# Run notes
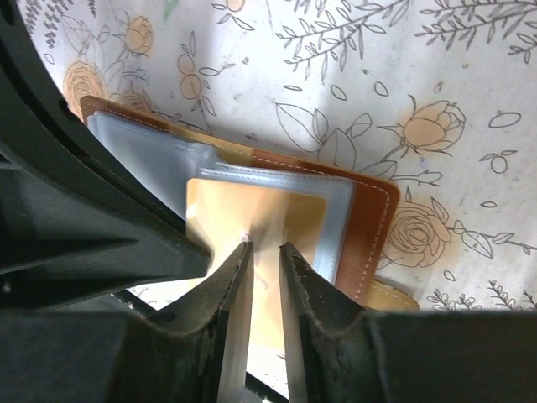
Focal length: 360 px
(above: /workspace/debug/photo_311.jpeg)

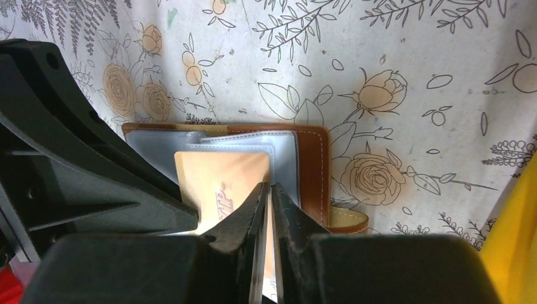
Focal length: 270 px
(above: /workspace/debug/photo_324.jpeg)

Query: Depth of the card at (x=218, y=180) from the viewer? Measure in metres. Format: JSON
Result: {"answer_m": 0.16}
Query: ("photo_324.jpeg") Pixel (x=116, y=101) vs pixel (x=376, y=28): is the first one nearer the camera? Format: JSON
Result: {"answer": false}
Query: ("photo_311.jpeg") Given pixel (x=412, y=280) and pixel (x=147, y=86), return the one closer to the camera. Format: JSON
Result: {"answer": "pixel (x=412, y=280)"}
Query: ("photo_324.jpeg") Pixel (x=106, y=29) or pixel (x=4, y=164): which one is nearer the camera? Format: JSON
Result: {"answer": "pixel (x=4, y=164)"}
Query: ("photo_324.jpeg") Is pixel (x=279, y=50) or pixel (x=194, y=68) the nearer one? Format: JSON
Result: {"answer": "pixel (x=279, y=50)"}
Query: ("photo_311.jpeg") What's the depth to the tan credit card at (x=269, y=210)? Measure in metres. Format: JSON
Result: {"answer_m": 0.15}
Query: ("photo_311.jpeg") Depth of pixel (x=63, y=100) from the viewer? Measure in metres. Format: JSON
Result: {"answer_m": 0.12}
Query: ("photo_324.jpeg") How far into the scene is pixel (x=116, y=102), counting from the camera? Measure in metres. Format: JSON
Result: {"answer_m": 0.21}
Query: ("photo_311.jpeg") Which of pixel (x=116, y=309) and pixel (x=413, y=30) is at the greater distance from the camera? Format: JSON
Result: {"answer": "pixel (x=116, y=309)"}
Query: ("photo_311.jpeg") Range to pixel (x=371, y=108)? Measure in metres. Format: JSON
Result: {"answer_m": 0.13}
